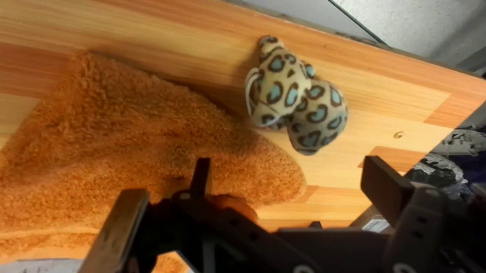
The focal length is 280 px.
Give me the width of the leopard-spotted plushy at (279, 85), please.

6.2 cm

What's the camera depth reading for the wooden counter at (379, 110)?

21.0 cm

Hey, which is nearer the camera, the orange towel at (152, 136) or the leopard-spotted plushy at (279, 85)?

the leopard-spotted plushy

